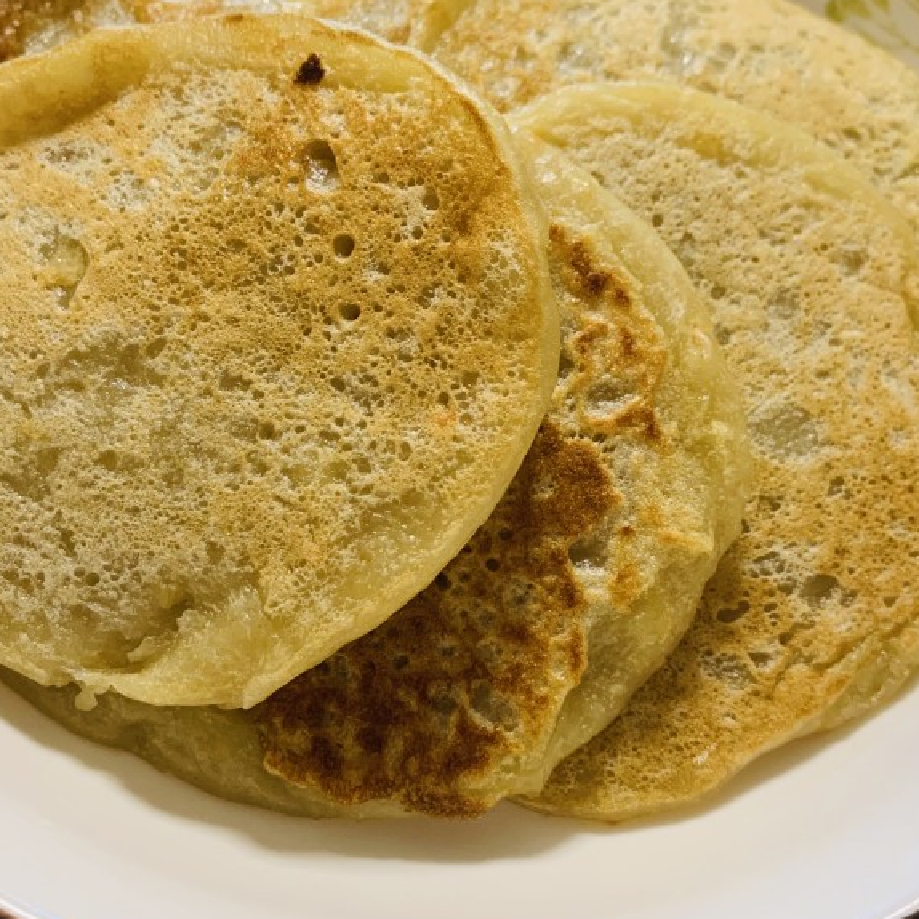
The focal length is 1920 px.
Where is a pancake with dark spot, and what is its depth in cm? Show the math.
Pixel: (516, 578)
Edges: (298, 809), (714, 341)
Span in pixels = √((714 - 298)² + (809 - 341)²) = 626 px
Real span ≈ 9.2 cm
Distance = focal length · real span / span in pixels = 1920 · 9.2 / 626 = 28.2 cm
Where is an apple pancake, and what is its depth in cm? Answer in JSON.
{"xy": [186, 356], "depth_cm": 27.8}
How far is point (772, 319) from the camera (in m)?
0.30
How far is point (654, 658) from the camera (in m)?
0.28
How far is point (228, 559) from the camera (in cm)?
27.4
